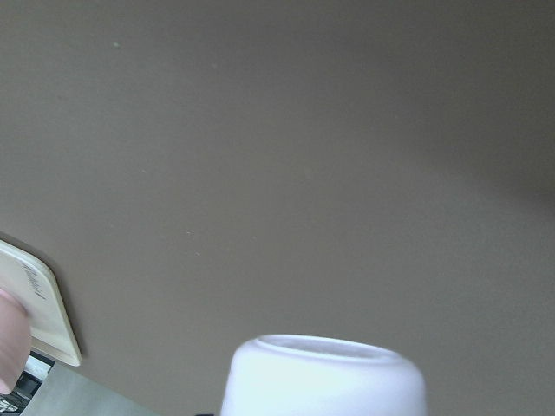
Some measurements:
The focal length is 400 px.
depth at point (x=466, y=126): 8.3 inches
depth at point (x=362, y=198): 10.4 inches
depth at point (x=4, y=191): 17.1 inches
